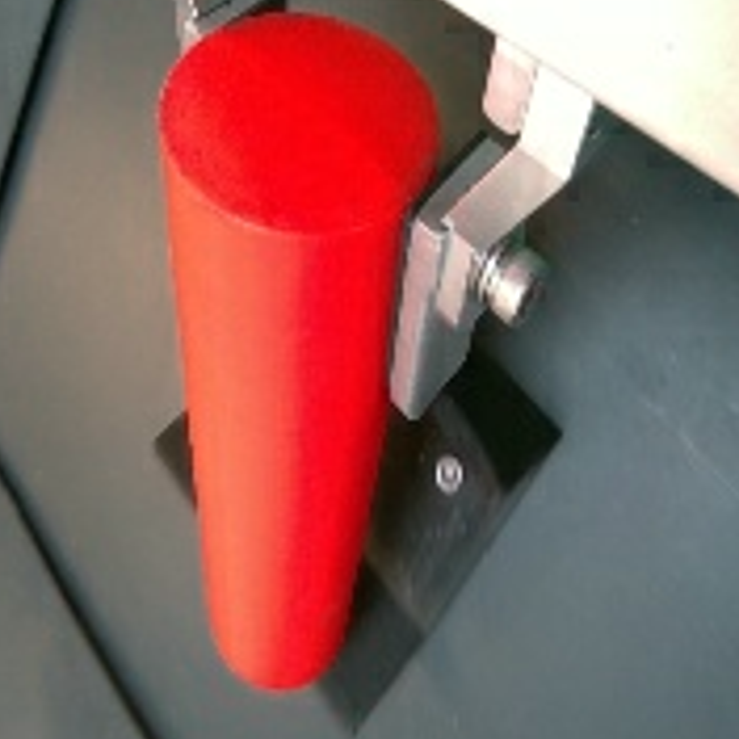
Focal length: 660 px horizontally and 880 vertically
how far apart the spot at pixel column 216, row 392 and the spot at pixel column 241, row 102
I need it in metres. Round it. Answer in JSON.
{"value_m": 0.04}
How far off is the spot at pixel column 31, row 178 from whoever took this picture in metres? Round it. Answer in JSON.
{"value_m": 0.34}
For this image, determine the depth of the spot at pixel column 241, row 724. I need it in metres. Round it. Answer in JSON.
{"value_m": 0.30}
How far does the spot at pixel column 241, row 102 lie from the point of view of this shot in metres? Round it. Answer in JSON.
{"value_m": 0.12}
How far into the scene is the spot at pixel column 44, row 123, counting from the camera in metres? Round it. Answer in JSON.
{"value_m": 0.34}
Now determine: the spot at pixel column 535, row 413 or the spot at pixel column 216, row 392, which is farther from the camera? Answer in JSON.
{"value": "spot at pixel column 535, row 413"}
